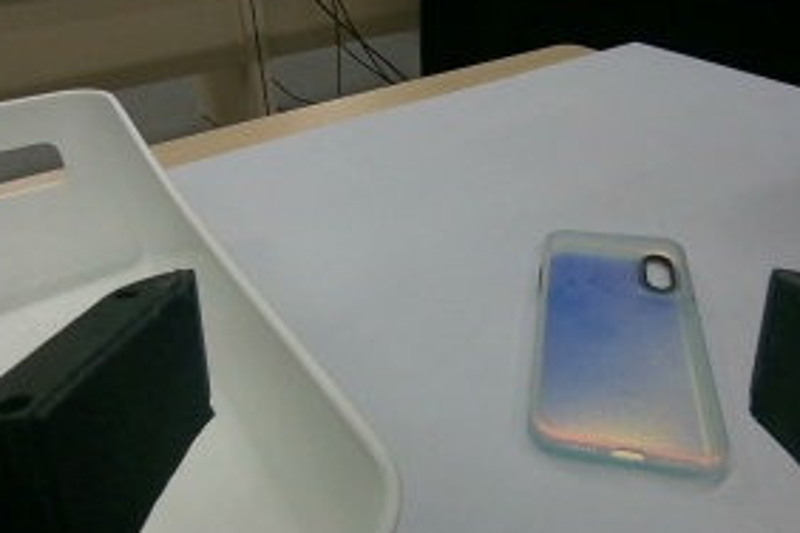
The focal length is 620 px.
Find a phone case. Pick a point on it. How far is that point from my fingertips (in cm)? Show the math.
Where the fingertips would meet: pixel (483, 293), depth ≈ 11.4 cm
Phone case: pixel (625, 401), depth ≈ 25.4 cm
Ahead = object depth - fingertip depth = 25.4 - 11.4 = 14.0 cm
Right of the fingertips ≈ 7.1 cm
Down from the fingertips ≈ 5.4 cm
Total distance = √(ahead² + right² + down²) = √(14.0² + 7.1² + 5.4²) = 16.6 cm
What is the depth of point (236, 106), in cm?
189.8
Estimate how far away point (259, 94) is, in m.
1.755
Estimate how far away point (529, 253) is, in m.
0.344
